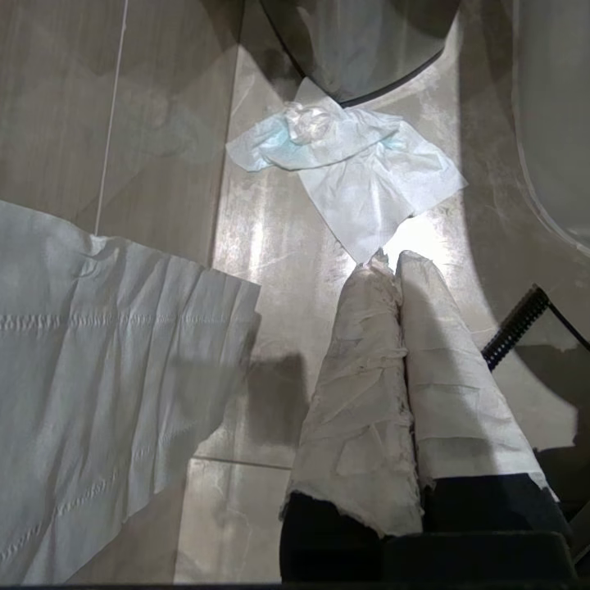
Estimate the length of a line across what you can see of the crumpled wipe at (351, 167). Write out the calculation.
Actual size ≈ 19.8 cm
Edges: (280, 110), (412, 216)
Size in pixels = √((412 - 280)² + (216 - 110)²) = 169 px
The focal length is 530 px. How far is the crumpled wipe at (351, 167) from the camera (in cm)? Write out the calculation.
Distance from the camera = focal length × actual size / size in pixels = 530 × 19.8 / 169 = 62.1 cm
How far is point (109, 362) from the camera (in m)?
0.160
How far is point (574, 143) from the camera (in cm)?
52.9
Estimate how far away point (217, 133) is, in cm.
59.9
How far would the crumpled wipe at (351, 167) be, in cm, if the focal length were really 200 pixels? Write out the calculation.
Distance from the camera = focal length × actual size / size in pixels = 200 × 19.8 / 169 = 23.4 cm
